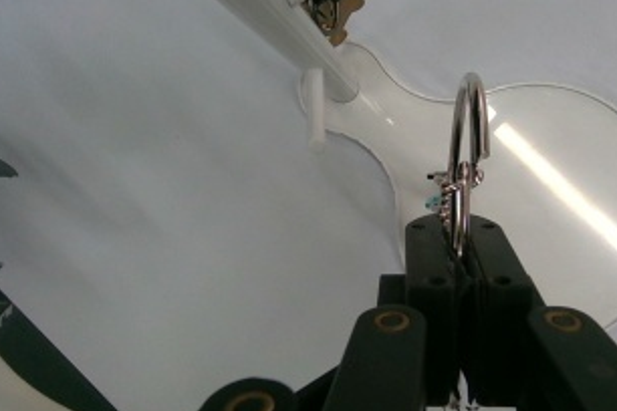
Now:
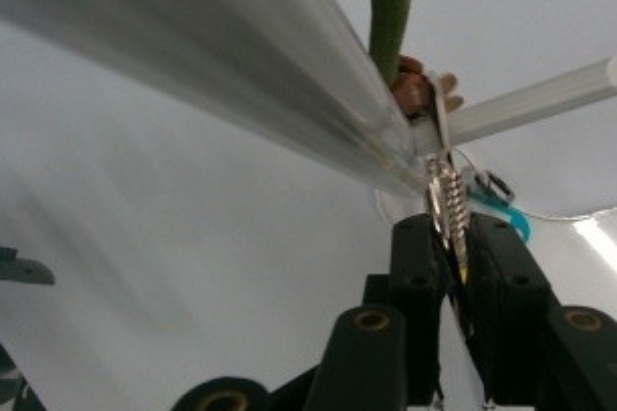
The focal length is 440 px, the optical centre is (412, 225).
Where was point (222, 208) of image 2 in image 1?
[164, 116]
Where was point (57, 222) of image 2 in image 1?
[8, 141]
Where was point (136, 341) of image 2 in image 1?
[99, 242]
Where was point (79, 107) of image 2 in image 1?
[13, 30]
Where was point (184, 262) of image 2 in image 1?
[135, 168]
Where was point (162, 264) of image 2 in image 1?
[115, 171]
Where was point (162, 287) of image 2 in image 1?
[117, 191]
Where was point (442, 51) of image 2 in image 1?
out of view
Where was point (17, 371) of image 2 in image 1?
out of view
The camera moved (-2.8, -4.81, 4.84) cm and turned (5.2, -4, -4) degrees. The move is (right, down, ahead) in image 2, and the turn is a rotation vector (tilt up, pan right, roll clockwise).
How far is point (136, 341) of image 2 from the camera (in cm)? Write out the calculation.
Same point in image 1: (99, 242)
Lens distortion: small
Corrected for the turn = (99, 242) rotated by (-5.2, 4, 4) degrees = (140, 260)
Disparity in y = 260 − 341 = -81 px
Pixels from centre = 260 − 225 = 35 px
Depth = (focal length × move down − pixels from centre × move ahead) ÷ disparity = (440 × (-4.81) − 35 × 4.84) ÷ (-81) = (-2116.4 − 169.4) ÷ (-81) = -2285.8 ÷ (-81) = 28.2 cm
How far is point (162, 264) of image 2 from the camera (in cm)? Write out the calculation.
Same point in image 1: (115, 171)
Lens distortion: small
Corrected for the turn = (115, 171) rotated by (-5.2, 4, 4) degrees = (163, 194)
Disparity in y = 194 − 264 = -70 px
Pixels from centre = 194 − 225 = -31 px
Depth = (focal length × move down − pixels from centre × move ahead) ÷ disparity = (440 × (-4.81) − (-31) × 4.84) ÷ (-70) = (-2116.4 − (-150.04)) ÷ (-70) = -1966.36 ÷ (-70) = 28.1 cm
